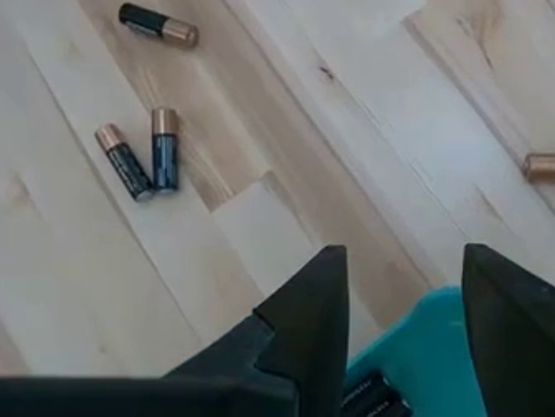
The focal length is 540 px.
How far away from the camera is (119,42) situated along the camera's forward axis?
0.349 meters

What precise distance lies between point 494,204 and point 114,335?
0.227 metres

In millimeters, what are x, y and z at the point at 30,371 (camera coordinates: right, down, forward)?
(-140, 93, 333)

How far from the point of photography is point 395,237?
0.955 ft

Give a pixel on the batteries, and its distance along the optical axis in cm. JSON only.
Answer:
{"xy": [166, 154], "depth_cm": 31.8}

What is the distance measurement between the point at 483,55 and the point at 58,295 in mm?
284

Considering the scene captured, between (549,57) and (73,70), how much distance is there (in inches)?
11.45

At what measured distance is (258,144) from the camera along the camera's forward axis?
1.042 ft

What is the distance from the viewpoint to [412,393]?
276 millimetres

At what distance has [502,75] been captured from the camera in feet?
0.943

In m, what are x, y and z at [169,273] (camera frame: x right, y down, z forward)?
(-0.060, 0.037, 0.320)

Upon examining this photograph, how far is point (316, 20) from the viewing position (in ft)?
1.047

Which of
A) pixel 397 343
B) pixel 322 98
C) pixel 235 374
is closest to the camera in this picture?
pixel 235 374

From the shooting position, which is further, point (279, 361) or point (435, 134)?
point (435, 134)

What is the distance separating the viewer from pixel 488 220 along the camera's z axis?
0.280m

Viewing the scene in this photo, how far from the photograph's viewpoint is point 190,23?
0.339 m

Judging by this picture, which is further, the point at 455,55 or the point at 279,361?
the point at 455,55

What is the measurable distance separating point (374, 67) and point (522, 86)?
0.086m
